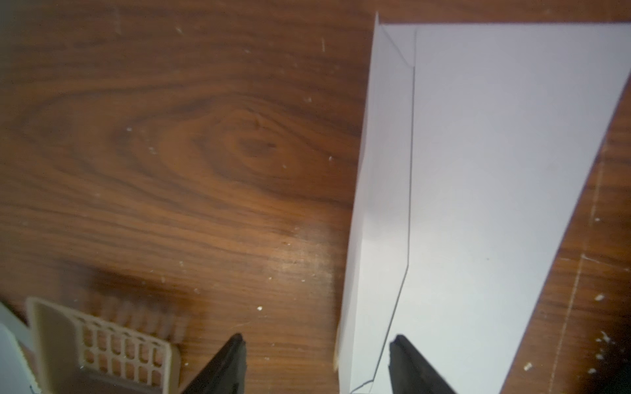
Query: How far away from the viewer does the point at x=554, y=141 sit?
Result: 0.107 m
Query: Range to the point at x=218, y=180?
Result: 0.120 m
Query: I'm trying to tell which is farther from the camera, the point at x=391, y=169 or the point at x=364, y=265.
Result: The point at x=364, y=265
Query: Tell me how far into the scene the point at x=293, y=41 sits, measured from the camera.
Result: 0.098 m
Query: Tell me the distance from the viewpoint to the point at x=277, y=373.
Result: 0.168 m
